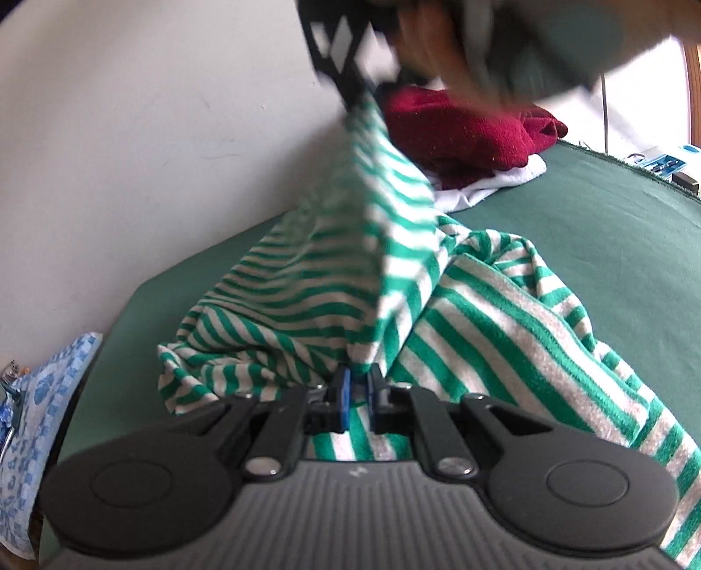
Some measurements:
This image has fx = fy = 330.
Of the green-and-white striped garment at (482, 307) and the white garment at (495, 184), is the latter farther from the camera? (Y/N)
Y
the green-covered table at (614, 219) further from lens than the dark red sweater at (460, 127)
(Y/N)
N
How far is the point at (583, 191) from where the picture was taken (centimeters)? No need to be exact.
Close to 29 centimeters.
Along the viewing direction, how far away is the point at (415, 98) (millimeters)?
The camera is 371 millimeters from the point at (415, 98).
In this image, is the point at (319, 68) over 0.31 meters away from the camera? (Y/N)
N
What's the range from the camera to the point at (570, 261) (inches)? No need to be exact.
9 inches.
